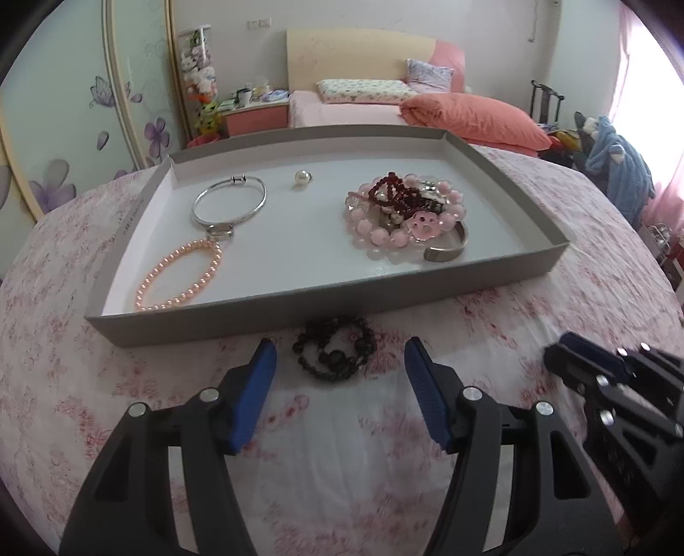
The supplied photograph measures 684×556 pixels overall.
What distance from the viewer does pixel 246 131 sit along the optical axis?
5.089 feet

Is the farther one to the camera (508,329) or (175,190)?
(175,190)

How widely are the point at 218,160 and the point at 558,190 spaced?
45.1 cm

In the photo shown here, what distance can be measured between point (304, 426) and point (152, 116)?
188.4cm

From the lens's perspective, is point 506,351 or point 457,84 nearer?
point 506,351

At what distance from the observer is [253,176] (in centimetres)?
23.2

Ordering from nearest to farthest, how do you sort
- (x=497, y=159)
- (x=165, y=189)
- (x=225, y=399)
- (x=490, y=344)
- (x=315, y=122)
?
(x=225, y=399), (x=490, y=344), (x=165, y=189), (x=497, y=159), (x=315, y=122)

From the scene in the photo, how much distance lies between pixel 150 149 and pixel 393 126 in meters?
1.62

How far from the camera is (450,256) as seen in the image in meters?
0.16

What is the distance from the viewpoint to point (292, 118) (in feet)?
4.39

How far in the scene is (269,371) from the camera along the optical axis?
0.343ft

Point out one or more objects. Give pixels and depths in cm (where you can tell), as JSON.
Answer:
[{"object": "gray tray", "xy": [124, 223], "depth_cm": 14.4}, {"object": "black bead bracelet", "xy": [334, 353]}]

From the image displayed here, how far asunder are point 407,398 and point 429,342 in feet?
0.11

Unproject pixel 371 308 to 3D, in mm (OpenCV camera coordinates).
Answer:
(16, 15, 133)

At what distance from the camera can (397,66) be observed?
5.023ft

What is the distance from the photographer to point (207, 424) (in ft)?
0.20

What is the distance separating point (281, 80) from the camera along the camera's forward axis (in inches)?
60.99

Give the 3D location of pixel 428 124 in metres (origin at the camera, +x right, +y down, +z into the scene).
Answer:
(0.419, -0.739, 1.047)
